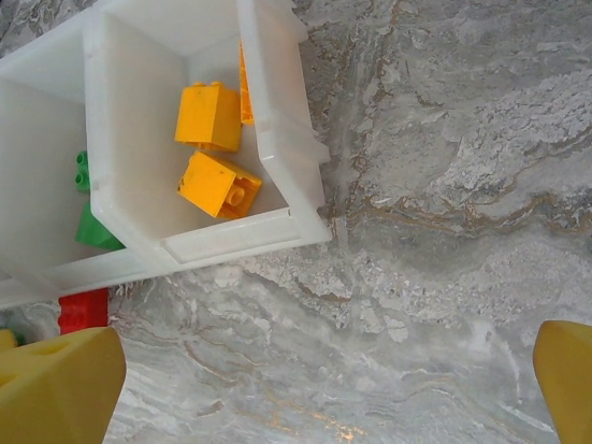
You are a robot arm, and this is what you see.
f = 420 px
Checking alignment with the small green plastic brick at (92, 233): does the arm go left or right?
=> Left
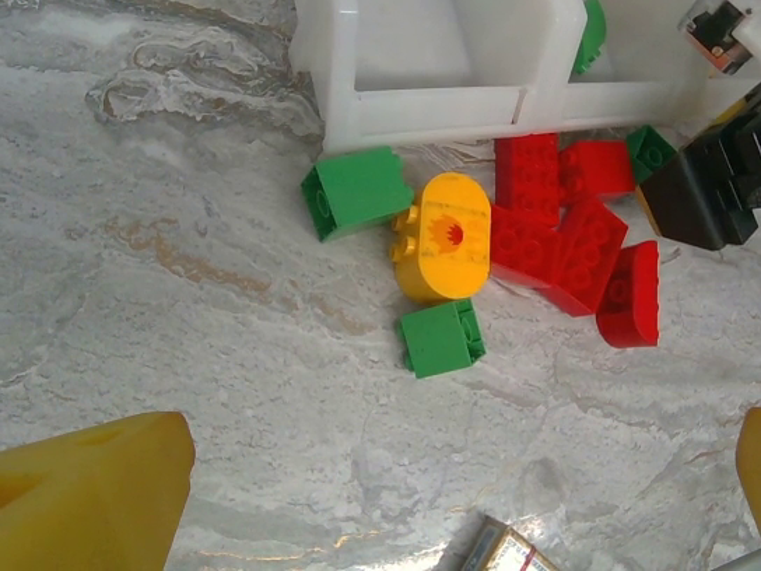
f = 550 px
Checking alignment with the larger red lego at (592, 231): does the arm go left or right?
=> Right
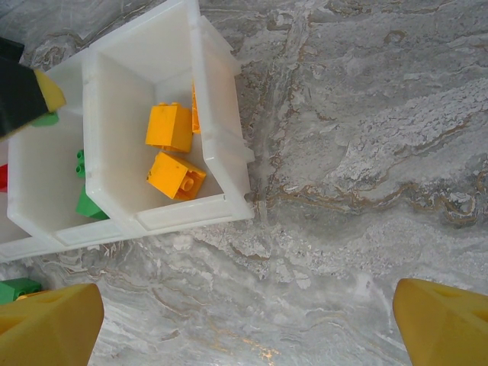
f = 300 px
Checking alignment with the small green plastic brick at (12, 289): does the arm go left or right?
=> Left
